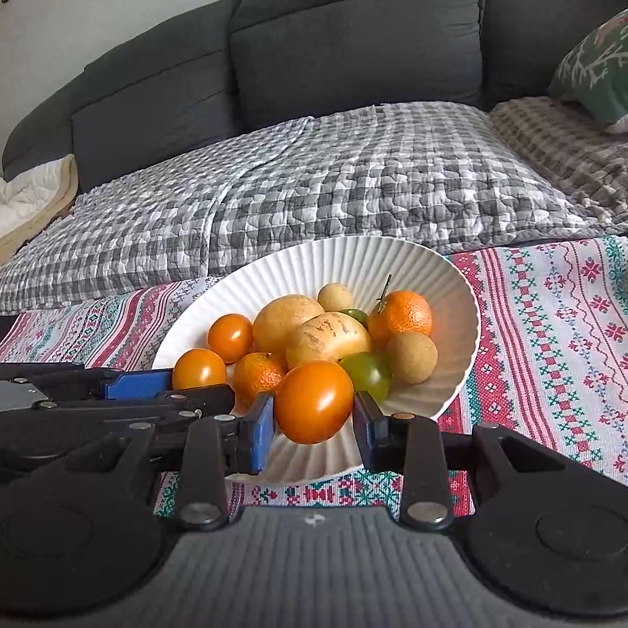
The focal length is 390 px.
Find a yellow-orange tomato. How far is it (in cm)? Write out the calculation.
Pixel: (314, 397)
Opposite edges: (313, 361), (313, 443)
Apparent size = 443 − 361 = 82 px
Actual size ≈ 3.0 cm
Distance from the camera = focal length × actual size / apparent size = 390 × 3.0 / 82 = 14.3 cm
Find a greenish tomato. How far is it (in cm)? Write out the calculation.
Pixel: (369, 371)
Opposite edges: (358, 353), (384, 400)
Apparent size = √((384 − 358)² + (400 − 353)²) = 54 px
Actual size ≈ 2.8 cm
Distance from the camera = focal length × actual size / apparent size = 390 × 2.8 / 54 = 20.2 cm
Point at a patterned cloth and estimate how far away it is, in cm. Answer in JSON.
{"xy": [579, 367], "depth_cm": 19.2}
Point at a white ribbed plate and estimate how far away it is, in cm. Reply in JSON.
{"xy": [360, 262], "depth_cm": 29.7}
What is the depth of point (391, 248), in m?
0.287
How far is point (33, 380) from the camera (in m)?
0.156
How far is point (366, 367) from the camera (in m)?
0.194
